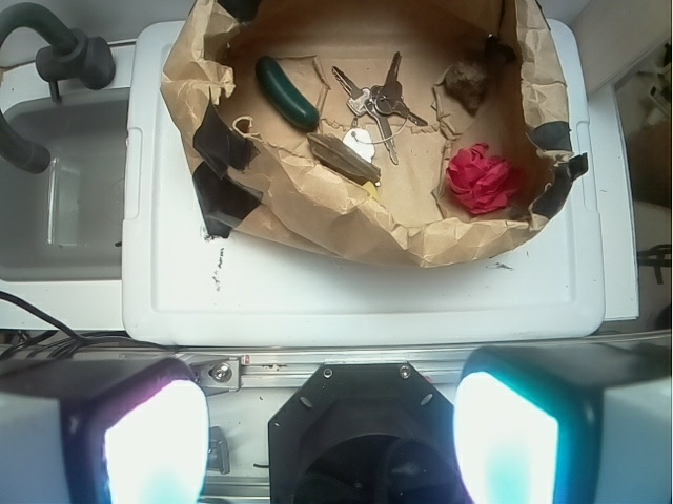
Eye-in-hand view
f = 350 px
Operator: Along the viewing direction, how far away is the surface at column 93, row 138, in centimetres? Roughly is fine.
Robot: About 32 cm.
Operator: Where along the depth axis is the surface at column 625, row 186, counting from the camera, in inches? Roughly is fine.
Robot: About 11 in.
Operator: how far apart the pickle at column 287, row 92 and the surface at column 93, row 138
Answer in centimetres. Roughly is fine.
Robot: About 20 cm.
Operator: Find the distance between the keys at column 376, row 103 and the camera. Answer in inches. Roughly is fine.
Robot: About 12 in.
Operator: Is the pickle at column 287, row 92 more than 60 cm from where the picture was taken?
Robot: No.
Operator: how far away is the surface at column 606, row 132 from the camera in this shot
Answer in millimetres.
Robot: About 289 mm.
